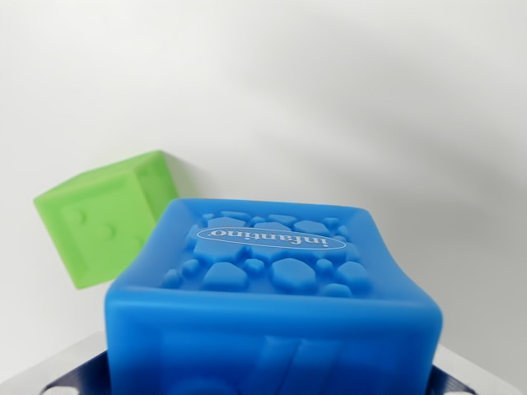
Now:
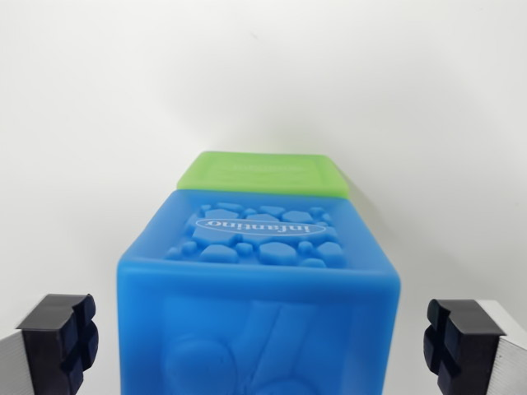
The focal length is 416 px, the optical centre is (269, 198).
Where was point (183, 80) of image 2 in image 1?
[46, 135]
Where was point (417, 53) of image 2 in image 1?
[184, 64]
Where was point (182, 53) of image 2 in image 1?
[39, 119]
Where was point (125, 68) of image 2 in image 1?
[10, 141]
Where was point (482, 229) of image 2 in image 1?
[286, 163]
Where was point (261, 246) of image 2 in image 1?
moved
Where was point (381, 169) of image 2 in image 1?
[198, 146]
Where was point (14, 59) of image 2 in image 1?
out of view
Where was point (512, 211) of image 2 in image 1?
[300, 144]
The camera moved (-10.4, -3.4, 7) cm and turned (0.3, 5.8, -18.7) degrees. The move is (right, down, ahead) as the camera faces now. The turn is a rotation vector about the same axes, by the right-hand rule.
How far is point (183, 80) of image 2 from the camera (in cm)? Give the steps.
Same point in image 1: (46, 135)
Lens distortion: small
Corrected for the turn = (46, 135) rotated by (-0.3, -5.8, 18.7) degrees = (24, 54)
Shift in x = 24 − 183 = -159 px
Pixels from centre = 24 − 269 = -245 px
Depth = (focal length × move right − pixels from centre × move ahead) ÷ shift = (416 × (-10.4) − (-245) × 7) ÷ (-159) = (-4326.4 − (-1715)) ÷ (-159) = -2611.4 ÷ (-159) = 16.4 cm
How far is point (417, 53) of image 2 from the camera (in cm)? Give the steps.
Same point in image 1: (184, 64)
Lens distortion: small
Corrected for the turn = (184, 64) rotated by (-0.3, -5.8, 18.7) degrees = (189, 36)
Shift in x = 189 − 417 = -228 px
Pixels from centre = 189 − 269 = -80 px
Depth = (focal length × move right − pixels from centre × move ahead) ÷ shift = (416 × (-10.4) − (-80) × 7) ÷ (-228) = (-4326.4 − (-560)) ÷ (-228) = -3766.4 ÷ (-228) = 16.5 cm
